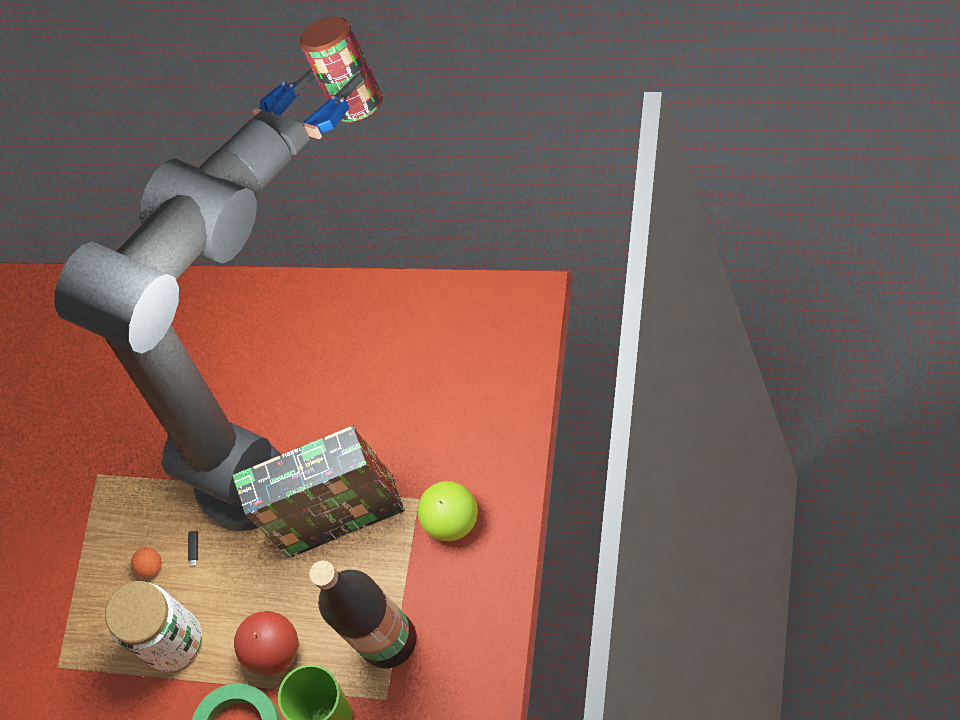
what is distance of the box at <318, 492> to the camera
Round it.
It's 3.2 metres away.
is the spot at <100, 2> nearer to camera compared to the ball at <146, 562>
nope
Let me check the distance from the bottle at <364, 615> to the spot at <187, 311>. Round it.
They're about 0.6 metres apart.
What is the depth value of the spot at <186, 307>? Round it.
3.5 metres, roughly.
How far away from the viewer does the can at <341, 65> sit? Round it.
Depth: 3.2 metres.
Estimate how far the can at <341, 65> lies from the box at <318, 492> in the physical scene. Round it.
Looks like 0.5 metres.
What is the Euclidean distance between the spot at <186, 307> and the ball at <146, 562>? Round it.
Just about 0.4 metres.
